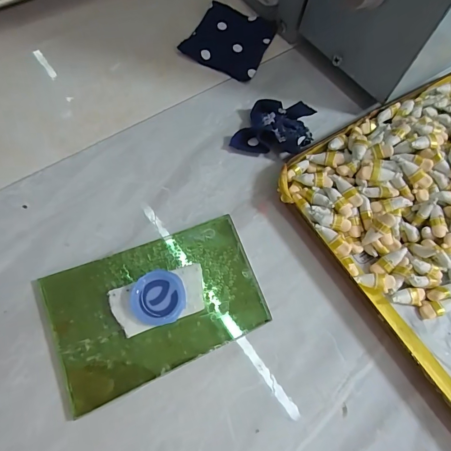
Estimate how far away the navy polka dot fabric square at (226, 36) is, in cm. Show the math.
Opposite edges: (180, 42), (253, 75)
Physical size ≈ 6.2 cm
Size in pixels = √((253 - 180)² + (75 - 42)²) = 80 px
Focal length ≈ 340 px
Distance from the camera = focal length × physical size / size in pixels = 340 × 6.2 / 80 = 26.4 cm
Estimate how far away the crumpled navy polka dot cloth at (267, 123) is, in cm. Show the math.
Opposite edges: (233, 135), (313, 140)
Physical size ≈ 5.2 cm
Size in pixels = √((313 - 233)² + (140 - 135)²) = 80 px
Distance from the camera = focal length × physical size / size in pixels = 340 × 5.2 / 80 = 22.1 cm
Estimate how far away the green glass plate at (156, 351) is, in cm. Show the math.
Opposite edges: (53, 350), (253, 270)
Physical size ≈ 11.0 cm
Size in pixels = √((253 - 53)² + (350 - 270)²) = 215 px
Distance from the camera = focal length × physical size / size in pixels = 340 × 11.0 / 215 = 17.4 cm
